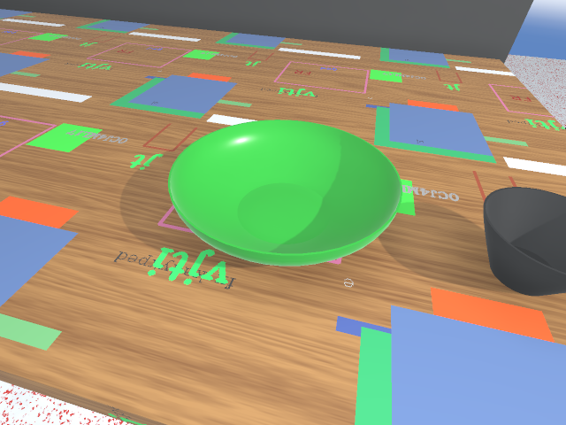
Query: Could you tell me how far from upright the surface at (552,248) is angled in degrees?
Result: 28°.
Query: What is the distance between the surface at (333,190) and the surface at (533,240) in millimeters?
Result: 159 millimetres.
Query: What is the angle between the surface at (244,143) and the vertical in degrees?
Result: 40°.
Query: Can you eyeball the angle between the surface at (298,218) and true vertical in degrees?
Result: 90°.
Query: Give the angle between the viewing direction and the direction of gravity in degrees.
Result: 49°.
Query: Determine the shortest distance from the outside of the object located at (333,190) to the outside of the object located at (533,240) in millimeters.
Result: 53 millimetres.
